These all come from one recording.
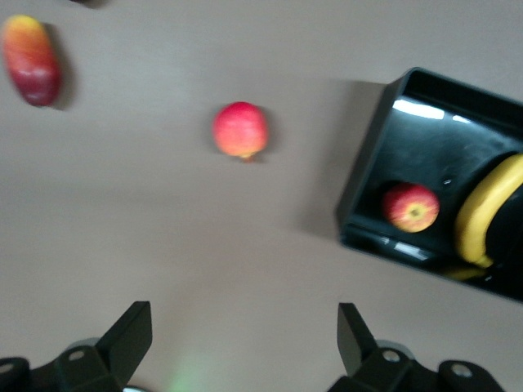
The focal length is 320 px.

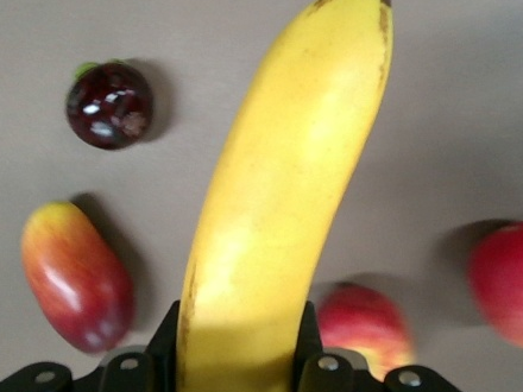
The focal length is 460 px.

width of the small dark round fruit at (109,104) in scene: 0.057 meters
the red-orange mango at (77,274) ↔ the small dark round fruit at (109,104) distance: 0.125 meters
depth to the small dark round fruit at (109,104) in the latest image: 0.300 meters
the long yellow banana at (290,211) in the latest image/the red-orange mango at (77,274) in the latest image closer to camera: the long yellow banana
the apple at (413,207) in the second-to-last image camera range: 0.445 meters
